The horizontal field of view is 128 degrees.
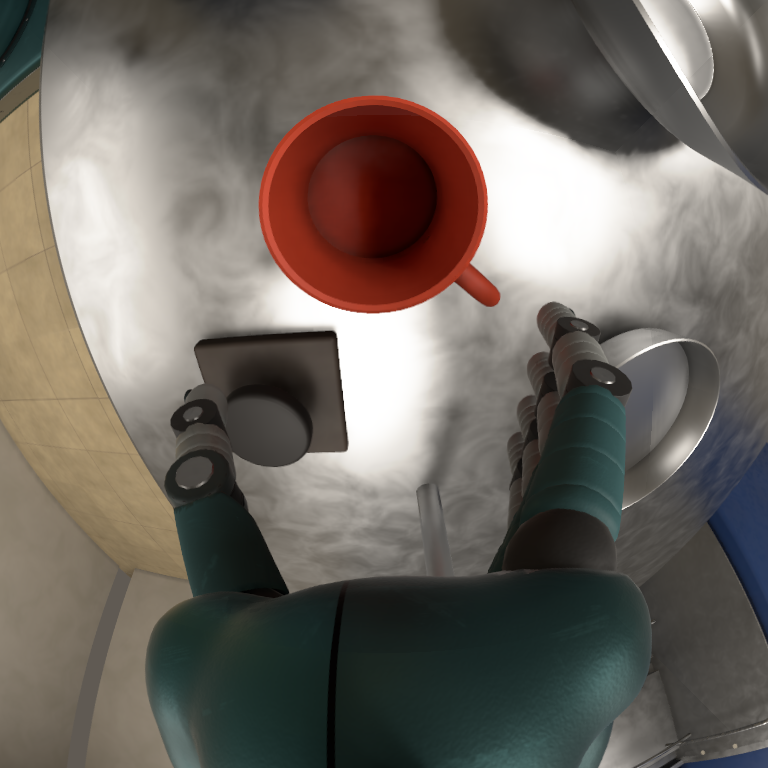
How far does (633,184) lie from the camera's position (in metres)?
0.175

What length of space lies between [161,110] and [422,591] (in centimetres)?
27.3

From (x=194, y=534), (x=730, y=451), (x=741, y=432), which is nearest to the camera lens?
(x=194, y=534)

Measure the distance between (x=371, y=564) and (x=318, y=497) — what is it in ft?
0.566

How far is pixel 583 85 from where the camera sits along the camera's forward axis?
13.8 centimetres

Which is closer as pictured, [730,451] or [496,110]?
[496,110]

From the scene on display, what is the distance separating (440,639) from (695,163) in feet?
1.148

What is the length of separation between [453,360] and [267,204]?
0.180 metres

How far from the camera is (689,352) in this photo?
244 mm

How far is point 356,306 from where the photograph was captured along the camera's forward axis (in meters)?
0.140

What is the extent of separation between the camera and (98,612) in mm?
2018

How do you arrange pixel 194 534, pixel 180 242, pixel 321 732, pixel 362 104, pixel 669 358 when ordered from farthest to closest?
pixel 669 358
pixel 180 242
pixel 362 104
pixel 194 534
pixel 321 732

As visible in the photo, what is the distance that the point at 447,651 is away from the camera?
0.025 meters

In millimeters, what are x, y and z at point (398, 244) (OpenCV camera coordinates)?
(9, -87, 201)

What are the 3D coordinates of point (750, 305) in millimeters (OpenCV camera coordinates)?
(424, -91, 224)

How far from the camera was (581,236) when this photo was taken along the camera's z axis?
0.201 m

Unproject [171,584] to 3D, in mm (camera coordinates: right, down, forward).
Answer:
(-2058, 1942, 2470)

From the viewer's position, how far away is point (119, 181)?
16.1cm

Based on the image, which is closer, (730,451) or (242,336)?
(242,336)

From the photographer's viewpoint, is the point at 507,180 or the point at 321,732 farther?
the point at 507,180

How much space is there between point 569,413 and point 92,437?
228.7cm

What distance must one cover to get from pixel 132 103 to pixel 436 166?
21.4 centimetres

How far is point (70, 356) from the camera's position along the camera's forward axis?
3.911 ft
